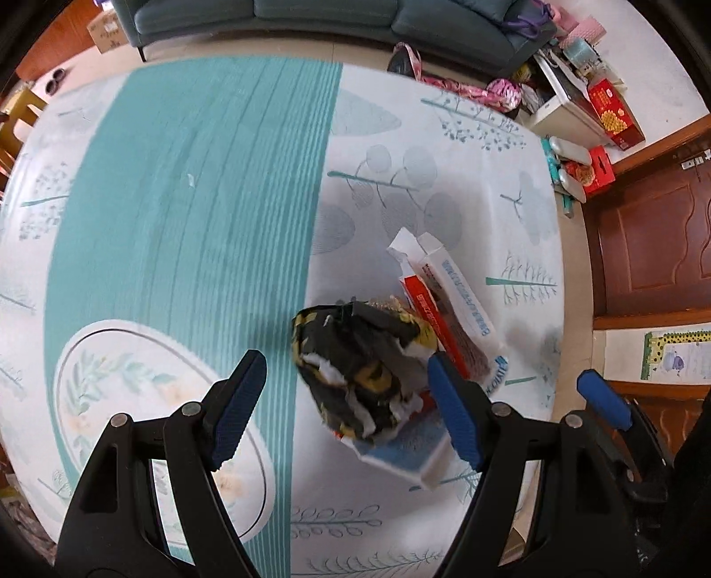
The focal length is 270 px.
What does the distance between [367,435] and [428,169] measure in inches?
7.43

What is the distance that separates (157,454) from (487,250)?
0.774ft

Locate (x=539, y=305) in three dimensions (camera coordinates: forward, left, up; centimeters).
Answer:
(20.7, -17.4, -2.3)

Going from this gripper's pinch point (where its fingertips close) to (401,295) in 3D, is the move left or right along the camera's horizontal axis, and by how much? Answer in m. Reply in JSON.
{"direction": "right", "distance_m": 0.035}

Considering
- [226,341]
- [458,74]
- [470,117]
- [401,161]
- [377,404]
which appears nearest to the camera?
[377,404]

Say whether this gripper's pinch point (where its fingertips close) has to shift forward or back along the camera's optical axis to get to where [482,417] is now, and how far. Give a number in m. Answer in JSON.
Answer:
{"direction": "back", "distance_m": 0.057}

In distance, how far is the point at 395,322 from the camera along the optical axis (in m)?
0.123

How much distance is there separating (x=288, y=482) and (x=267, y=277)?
14.2 centimetres

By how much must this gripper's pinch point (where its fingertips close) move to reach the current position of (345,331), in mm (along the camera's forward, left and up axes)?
(-7, 1, 11)

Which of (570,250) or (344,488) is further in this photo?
(570,250)

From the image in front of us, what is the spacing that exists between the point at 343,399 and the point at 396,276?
0.298ft

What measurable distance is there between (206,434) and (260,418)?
0.095 meters

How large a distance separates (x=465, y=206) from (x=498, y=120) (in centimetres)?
13.9

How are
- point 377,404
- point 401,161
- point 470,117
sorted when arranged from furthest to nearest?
point 470,117 > point 401,161 > point 377,404

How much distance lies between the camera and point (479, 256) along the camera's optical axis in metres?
0.197

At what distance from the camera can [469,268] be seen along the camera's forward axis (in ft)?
0.635

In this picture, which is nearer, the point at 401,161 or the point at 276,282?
the point at 276,282

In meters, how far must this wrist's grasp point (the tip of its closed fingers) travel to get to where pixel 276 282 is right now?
0.065

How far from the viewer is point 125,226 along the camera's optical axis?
0.147 m

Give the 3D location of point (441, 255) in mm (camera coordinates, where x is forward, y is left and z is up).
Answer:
(149, -52, 14)

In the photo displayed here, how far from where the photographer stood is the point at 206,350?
5.92 inches

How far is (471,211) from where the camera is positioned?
201 mm

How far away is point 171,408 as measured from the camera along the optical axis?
0.139 metres

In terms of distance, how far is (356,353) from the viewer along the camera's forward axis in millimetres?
120

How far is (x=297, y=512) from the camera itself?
0.144 metres

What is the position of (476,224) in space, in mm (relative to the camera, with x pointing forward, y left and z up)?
(200, -102, 44)

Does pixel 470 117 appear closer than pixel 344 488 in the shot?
No
